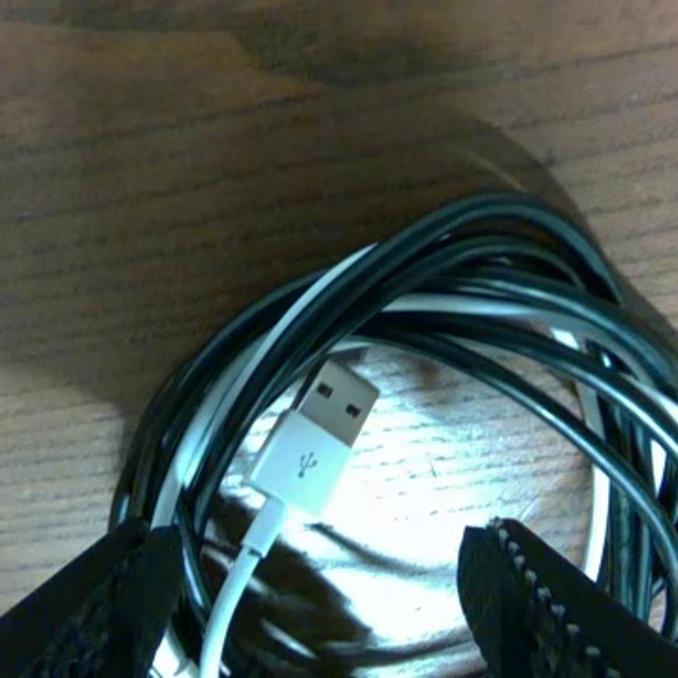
(1) what sideways move puts the gripper in line with the white plug at pixel column 322, row 424 (mm)? Answer in a sentence.
Solution: I need to move sideways to line up with the white plug at pixel column 322, row 424, and the move is 1 mm to the right.
(2) Along the approach direction, how far is the white plug at pixel column 322, row 424 past the fingertips (mm)? Answer in a sentence.
Solution: Looking down the gripper's axis, the fingertips are behind the white plug at pixel column 322, row 424 by 14 mm.
